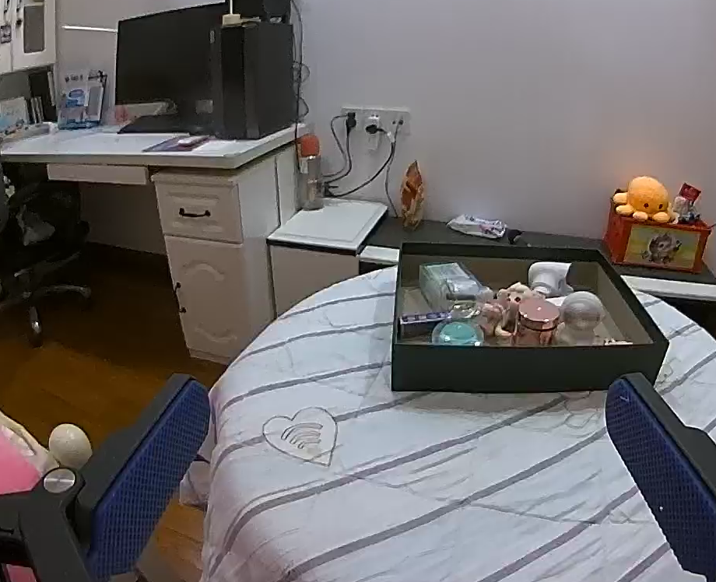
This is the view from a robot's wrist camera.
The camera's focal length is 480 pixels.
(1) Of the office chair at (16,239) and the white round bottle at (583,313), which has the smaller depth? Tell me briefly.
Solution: Looks like the white round bottle.
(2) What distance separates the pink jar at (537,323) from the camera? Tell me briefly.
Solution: Looks like 45.7 cm.
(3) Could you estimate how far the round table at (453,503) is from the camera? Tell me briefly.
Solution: Around 32.8 cm.
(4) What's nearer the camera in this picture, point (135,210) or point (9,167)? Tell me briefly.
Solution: That would be point (9,167).
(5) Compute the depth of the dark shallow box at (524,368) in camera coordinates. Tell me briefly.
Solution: Close to 42.2 cm.
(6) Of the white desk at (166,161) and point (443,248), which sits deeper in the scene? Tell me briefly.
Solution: The white desk at (166,161), it's more distant.
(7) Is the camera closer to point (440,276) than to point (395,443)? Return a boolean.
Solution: false
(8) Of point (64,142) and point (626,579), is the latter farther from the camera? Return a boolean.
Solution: false
